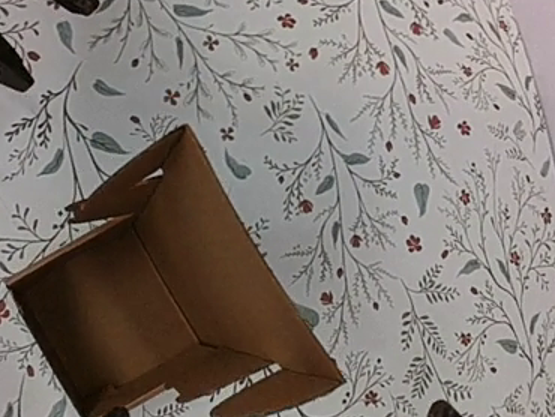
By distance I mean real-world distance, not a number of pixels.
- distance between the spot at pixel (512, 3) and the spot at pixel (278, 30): 0.344 m.
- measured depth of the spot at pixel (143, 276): 0.366 m.
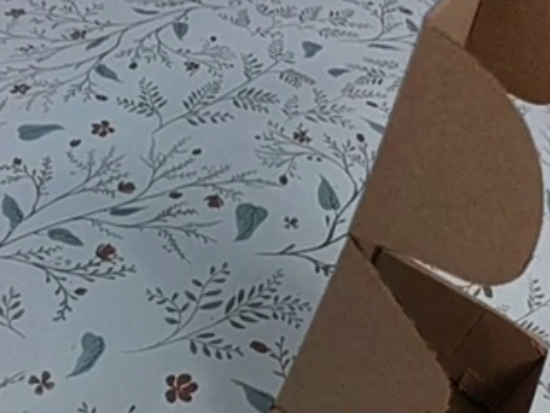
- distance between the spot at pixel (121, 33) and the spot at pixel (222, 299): 0.283 m.
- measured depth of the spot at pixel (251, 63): 0.487 m.
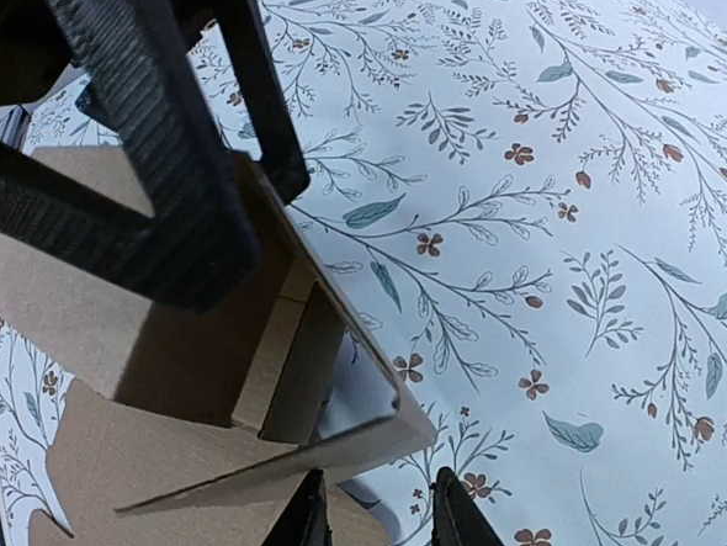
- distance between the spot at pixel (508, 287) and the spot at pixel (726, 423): 0.129 m.
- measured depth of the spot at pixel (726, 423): 0.134 m.
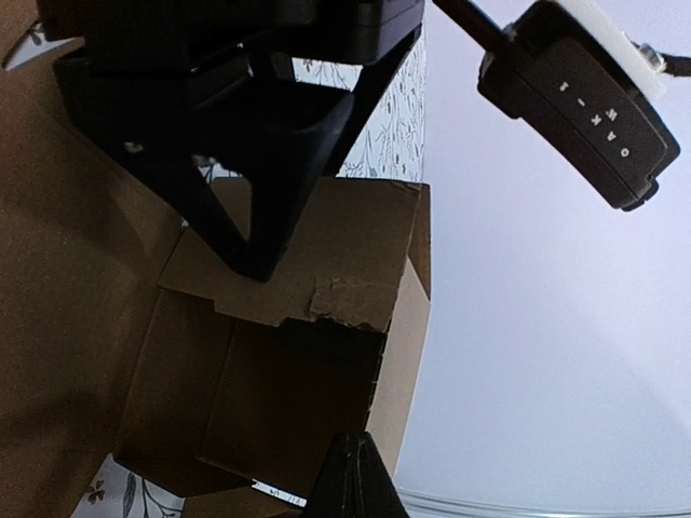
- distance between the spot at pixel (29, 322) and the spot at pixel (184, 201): 0.067 m.
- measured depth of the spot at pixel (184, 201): 0.093 m.
